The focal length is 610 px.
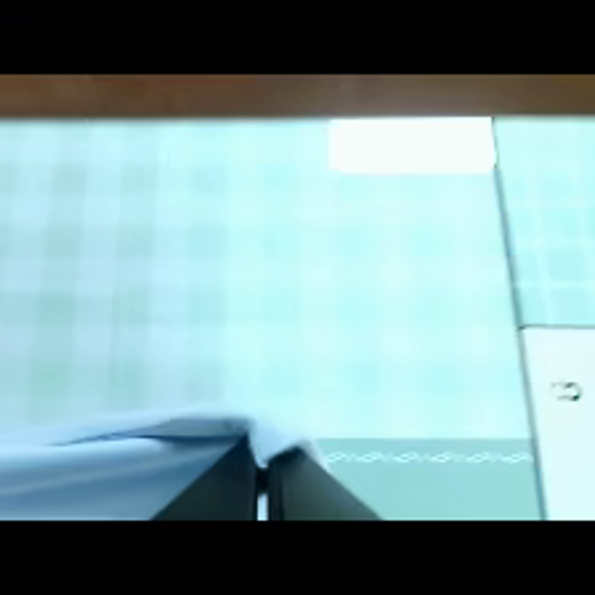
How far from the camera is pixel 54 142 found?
710 mm

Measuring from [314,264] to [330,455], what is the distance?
0.206 meters

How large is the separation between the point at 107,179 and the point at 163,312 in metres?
0.178

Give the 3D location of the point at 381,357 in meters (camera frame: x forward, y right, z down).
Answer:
(0.628, 0.127, 0.027)

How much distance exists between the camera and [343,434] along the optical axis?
0.601 m

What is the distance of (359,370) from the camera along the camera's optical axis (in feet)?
2.044

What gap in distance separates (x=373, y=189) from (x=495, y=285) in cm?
17.0

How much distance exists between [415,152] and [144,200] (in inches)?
12.42

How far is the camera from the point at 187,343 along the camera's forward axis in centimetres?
63.1

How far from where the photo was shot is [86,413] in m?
0.608

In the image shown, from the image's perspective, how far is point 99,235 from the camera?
2.199 feet

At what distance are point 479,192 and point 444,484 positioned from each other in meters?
0.328

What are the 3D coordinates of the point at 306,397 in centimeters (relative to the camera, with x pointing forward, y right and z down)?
(61.3, 4.9, 6.7)

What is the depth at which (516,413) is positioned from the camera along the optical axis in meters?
0.611

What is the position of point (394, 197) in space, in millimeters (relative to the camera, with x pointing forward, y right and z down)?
(685, 153, -150)

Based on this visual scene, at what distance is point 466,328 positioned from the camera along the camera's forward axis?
2.099 feet

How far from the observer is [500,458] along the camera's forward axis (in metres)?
0.597

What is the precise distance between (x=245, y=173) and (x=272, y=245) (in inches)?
3.76
